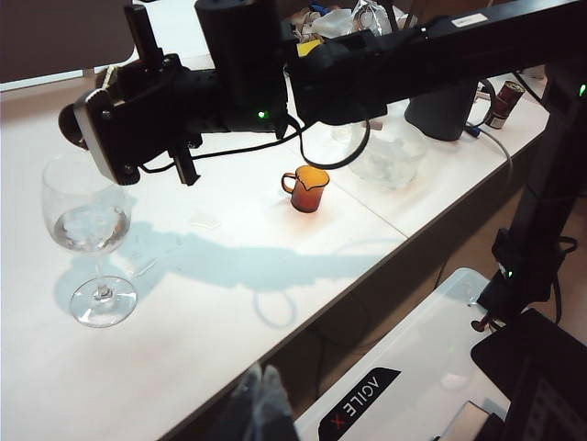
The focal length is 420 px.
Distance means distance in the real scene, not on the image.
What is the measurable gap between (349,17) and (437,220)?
1.875 ft

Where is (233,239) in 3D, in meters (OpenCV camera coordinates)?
(-0.103, 0.027, 0.631)

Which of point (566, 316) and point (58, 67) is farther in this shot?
point (566, 316)

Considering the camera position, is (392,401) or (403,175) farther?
(403,175)

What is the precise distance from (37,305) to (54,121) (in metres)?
0.39

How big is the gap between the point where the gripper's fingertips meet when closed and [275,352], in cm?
44.7

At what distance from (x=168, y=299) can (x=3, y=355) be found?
178mm

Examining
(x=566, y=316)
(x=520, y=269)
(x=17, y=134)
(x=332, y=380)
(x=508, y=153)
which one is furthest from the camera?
(x=566, y=316)

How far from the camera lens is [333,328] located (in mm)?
1417

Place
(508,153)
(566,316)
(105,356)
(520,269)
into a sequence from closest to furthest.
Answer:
(105,356), (520,269), (508,153), (566,316)

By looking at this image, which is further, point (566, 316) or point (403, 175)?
point (566, 316)

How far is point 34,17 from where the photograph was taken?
2.331 feet

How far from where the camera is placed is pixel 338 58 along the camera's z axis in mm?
343

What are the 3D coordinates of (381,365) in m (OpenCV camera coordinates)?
(0.103, 0.185, 0.538)

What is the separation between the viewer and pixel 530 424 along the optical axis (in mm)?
401

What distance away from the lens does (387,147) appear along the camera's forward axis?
84.6cm

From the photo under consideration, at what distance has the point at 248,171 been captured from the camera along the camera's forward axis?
75.7 centimetres

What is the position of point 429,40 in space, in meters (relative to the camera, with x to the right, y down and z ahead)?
(0.106, -0.150, 0.347)

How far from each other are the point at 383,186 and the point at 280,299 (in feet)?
1.16

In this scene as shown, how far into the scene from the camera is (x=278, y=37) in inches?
12.88

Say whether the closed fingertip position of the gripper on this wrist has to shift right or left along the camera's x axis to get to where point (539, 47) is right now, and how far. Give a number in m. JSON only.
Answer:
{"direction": "right", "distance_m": 0.217}

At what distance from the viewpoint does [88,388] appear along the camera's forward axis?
0.44 m

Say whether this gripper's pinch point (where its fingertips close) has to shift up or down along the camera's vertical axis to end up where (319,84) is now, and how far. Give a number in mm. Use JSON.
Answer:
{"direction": "up", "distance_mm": 152}

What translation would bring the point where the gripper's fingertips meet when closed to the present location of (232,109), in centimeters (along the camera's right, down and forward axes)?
(-5.1, -13.5, 26.9)

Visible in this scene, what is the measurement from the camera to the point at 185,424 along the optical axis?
1.438 feet

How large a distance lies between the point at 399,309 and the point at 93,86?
1201 millimetres

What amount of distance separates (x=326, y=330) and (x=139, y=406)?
1.01 metres
